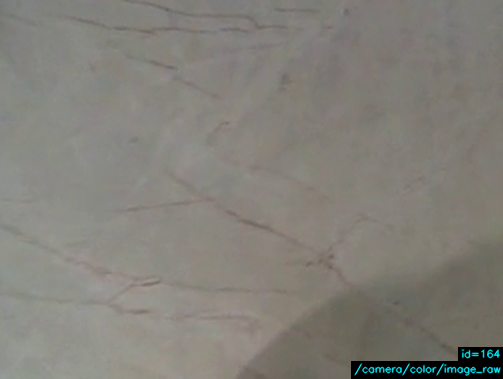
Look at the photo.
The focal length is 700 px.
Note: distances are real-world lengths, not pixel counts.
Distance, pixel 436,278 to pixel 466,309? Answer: 0.7 centimeters
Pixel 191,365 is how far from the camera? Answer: 11.9 centimeters
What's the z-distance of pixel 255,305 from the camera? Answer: 11.3 centimeters
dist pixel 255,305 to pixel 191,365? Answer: 1.7 centimeters
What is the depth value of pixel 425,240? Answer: 10.3 centimeters
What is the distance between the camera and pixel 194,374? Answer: 11.9 centimeters
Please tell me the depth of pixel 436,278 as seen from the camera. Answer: 10.3 centimeters
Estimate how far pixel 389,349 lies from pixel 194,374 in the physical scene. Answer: 3.4 centimeters
